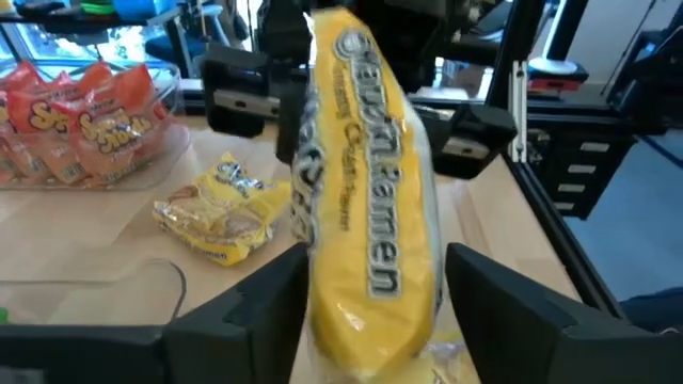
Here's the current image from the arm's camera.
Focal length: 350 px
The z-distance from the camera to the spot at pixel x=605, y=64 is 3.013m.
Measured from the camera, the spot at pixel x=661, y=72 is 0.537m away.
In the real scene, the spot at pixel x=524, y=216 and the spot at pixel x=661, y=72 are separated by 0.376m, point to point.
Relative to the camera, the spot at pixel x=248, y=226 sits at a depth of 0.346m.
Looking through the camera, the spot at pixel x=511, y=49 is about 0.515m away.
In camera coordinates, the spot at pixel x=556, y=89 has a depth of 2.490m.
